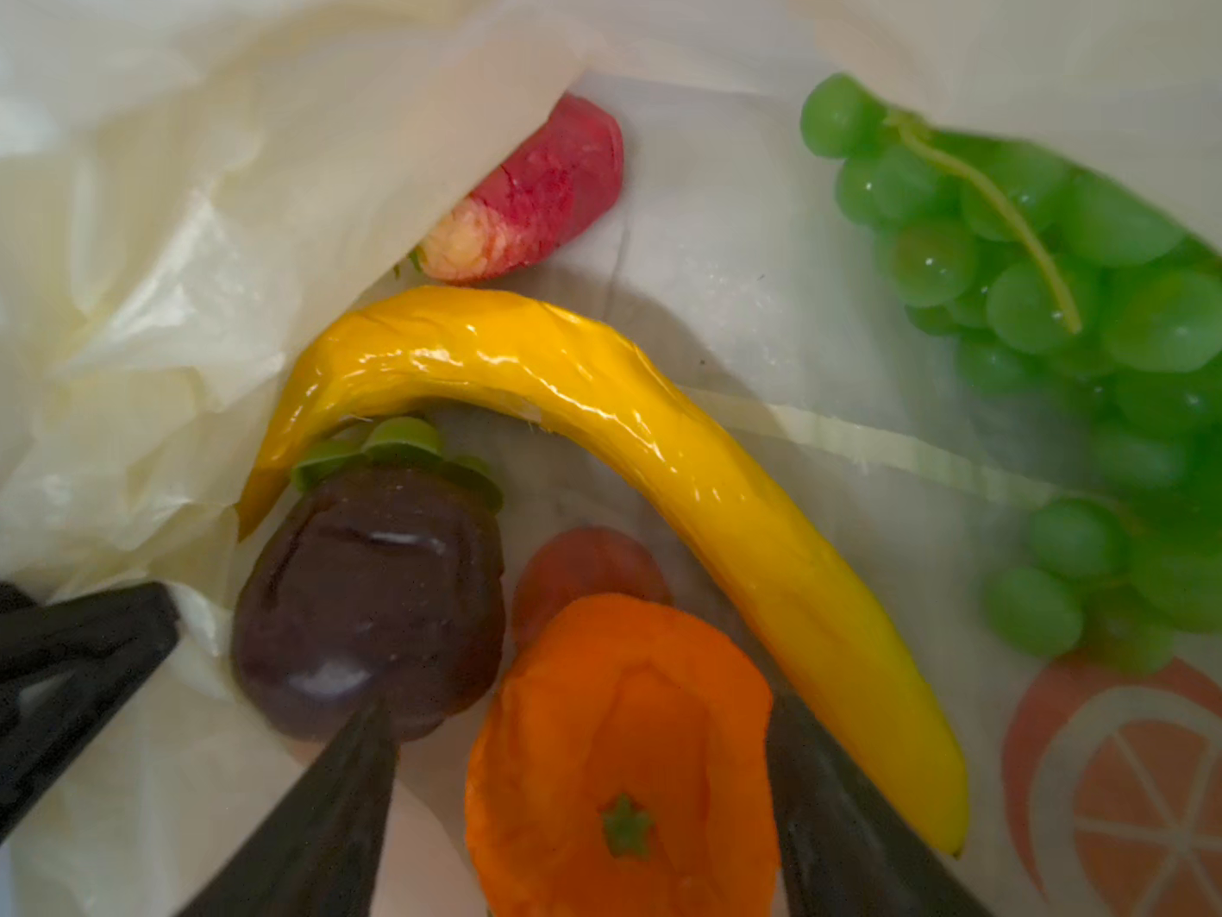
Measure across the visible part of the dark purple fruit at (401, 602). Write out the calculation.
Actual size ≈ 5.0 cm
Opposite edges: (237, 604), (505, 601)
Size in the image = sqrt((505 - 237)^2 + (604 - 601)^2) = 268 px
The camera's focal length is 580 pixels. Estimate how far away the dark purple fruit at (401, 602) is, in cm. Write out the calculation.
Depth = focal length * actual size / size in the image = 580 * 5.0 / 268 = 10.8 cm
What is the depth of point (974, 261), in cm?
12.4
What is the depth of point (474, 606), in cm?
11.1
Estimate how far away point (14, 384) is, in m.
0.087
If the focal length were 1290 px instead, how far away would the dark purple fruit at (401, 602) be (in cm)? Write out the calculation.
Depth = focal length * actual size / size in the image = 1290 * 5.0 / 268 = 24.1 cm
